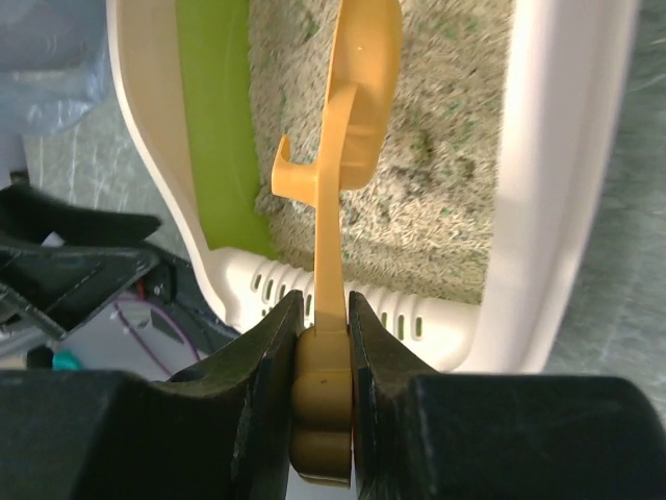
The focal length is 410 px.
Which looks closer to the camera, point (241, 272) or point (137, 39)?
point (137, 39)

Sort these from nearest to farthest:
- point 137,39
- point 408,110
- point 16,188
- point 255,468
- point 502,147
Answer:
point 255,468
point 502,147
point 137,39
point 408,110
point 16,188

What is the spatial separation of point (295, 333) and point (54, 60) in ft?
0.928

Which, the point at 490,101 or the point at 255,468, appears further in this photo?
the point at 490,101

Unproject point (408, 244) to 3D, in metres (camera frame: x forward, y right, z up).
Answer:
(0.327, 0.054, 0.003)

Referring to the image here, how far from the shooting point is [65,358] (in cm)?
75.6

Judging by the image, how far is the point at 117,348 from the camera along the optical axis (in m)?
0.656

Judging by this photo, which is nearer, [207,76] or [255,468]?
[255,468]

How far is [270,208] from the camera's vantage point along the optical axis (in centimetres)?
36.8

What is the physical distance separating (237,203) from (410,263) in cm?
15.8

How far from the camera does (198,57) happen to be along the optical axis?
0.308 meters

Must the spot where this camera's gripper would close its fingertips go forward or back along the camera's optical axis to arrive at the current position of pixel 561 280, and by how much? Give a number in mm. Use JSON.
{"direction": "forward", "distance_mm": 60}

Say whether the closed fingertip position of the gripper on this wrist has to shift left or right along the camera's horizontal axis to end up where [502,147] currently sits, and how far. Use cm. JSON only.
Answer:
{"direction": "right", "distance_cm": 6.6}

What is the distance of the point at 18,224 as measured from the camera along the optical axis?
0.330 metres

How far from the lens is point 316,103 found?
32.1cm

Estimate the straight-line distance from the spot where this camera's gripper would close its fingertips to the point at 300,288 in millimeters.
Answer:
155

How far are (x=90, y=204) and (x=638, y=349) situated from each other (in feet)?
2.134

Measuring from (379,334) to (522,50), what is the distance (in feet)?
0.352

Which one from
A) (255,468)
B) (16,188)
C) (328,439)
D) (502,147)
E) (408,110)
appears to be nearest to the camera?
(255,468)

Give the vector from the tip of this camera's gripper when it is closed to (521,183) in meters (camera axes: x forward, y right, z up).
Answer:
(0.010, 0.076, 0.044)

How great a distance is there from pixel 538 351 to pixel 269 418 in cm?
18.4

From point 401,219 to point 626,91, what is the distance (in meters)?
0.163

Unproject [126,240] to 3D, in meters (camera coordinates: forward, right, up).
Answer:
(0.384, -0.203, 0.008)

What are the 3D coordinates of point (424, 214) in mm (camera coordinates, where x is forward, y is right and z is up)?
(311, 63, 26)

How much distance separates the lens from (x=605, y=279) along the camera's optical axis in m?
0.272

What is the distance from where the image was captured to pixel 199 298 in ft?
1.635

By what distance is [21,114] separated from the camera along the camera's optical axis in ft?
0.942
